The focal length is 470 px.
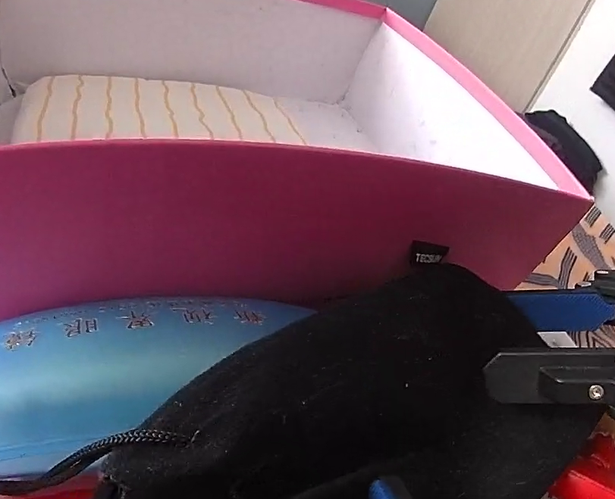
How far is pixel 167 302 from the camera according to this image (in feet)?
0.448

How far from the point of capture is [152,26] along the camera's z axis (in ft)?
0.986

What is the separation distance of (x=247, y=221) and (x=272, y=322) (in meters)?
0.032

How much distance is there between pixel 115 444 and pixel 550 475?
0.421ft

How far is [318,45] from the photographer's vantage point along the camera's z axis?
1.197 feet

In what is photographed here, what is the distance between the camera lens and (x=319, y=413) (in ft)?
0.372

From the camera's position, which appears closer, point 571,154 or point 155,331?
point 155,331

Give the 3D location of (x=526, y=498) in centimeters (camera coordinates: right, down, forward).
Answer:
(6.9, 7.0, 11.5)

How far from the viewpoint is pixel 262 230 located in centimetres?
15.0

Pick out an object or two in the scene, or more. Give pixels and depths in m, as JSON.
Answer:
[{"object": "black pouch", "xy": [326, 428], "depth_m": 0.113}, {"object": "pink box", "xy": [219, 226], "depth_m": 0.142}]

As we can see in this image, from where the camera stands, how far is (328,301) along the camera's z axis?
19.9 centimetres

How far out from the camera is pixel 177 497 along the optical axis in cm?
8.7

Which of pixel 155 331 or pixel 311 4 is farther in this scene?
pixel 311 4

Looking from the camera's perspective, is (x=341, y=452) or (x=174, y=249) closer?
(x=341, y=452)

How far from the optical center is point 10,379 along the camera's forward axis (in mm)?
99

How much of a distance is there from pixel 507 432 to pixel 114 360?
122mm

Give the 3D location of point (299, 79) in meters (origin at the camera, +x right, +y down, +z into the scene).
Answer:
(-0.004, -0.148, 0.385)

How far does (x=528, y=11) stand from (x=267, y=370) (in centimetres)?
226.0
